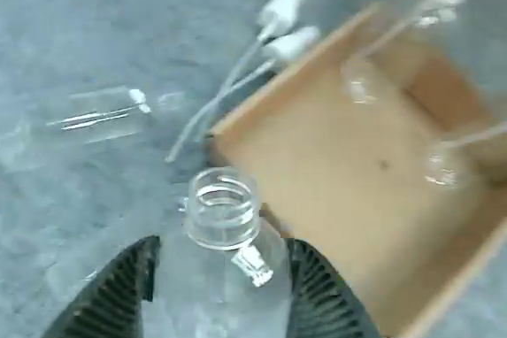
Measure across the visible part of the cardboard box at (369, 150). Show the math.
Actual span: about 15.5 cm
Edge pixels: (289, 68), (482, 266)
Span in pixels = sqrt((482 - 289)^2 + (266 - 68)^2) = 277 px
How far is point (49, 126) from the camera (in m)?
0.256
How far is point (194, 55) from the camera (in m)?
0.281
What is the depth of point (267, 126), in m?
0.271
